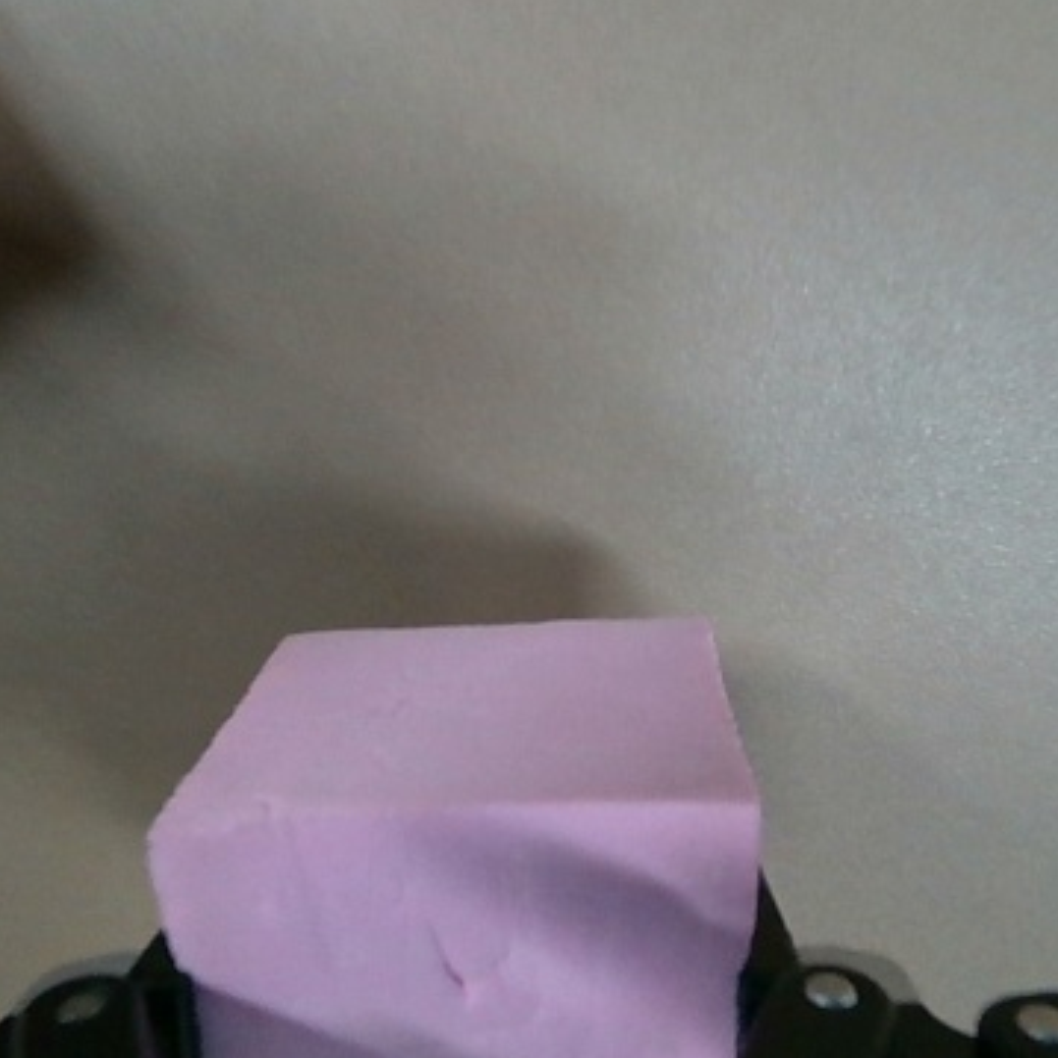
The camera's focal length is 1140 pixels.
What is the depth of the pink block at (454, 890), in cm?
11.7
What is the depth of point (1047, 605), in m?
0.207
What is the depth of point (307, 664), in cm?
16.2
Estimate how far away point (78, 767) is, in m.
0.212
